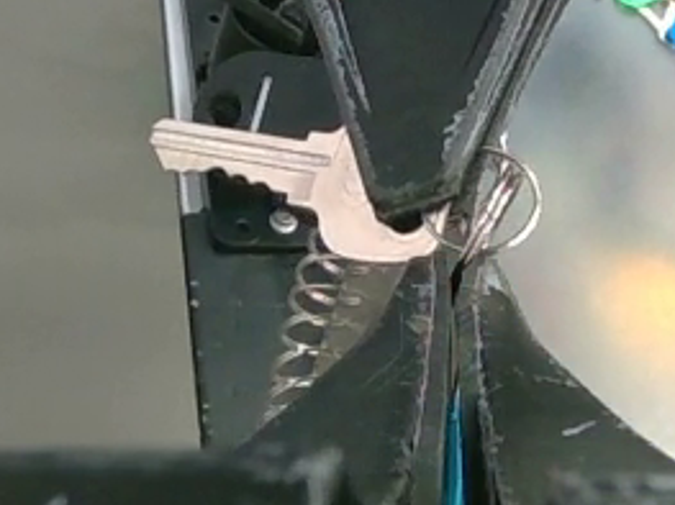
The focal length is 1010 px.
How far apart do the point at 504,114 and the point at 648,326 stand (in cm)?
42.7

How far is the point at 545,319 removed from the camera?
1.719 feet

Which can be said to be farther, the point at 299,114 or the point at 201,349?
the point at 299,114

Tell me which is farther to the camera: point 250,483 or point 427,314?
point 427,314

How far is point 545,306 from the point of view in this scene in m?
0.530

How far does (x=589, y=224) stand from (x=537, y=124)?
2.95 inches

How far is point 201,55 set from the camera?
1.760 ft

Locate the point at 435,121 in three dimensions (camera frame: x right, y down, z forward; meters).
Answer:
(0.014, -0.019, 0.141)

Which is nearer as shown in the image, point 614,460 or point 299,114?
point 614,460

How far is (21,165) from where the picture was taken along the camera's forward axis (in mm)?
480

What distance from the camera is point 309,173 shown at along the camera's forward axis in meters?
0.154

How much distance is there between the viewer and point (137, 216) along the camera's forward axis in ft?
1.590

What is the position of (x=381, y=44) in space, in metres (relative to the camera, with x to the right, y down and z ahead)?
(0.007, -0.031, 0.146)

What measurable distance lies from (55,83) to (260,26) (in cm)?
12.1

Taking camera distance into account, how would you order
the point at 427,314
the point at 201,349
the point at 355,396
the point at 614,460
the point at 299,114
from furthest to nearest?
the point at 299,114 > the point at 201,349 > the point at 427,314 > the point at 355,396 > the point at 614,460

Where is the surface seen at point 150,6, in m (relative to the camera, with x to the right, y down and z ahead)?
(-0.104, -0.138, 0.563)

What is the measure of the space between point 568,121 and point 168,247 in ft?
0.904

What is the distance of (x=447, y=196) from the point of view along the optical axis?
0.465 feet

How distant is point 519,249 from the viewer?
546mm

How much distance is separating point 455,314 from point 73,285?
0.359m

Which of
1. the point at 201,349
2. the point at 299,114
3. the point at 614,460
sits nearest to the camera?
the point at 614,460

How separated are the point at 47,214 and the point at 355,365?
1.286ft

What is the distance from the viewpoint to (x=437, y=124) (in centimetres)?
14.1
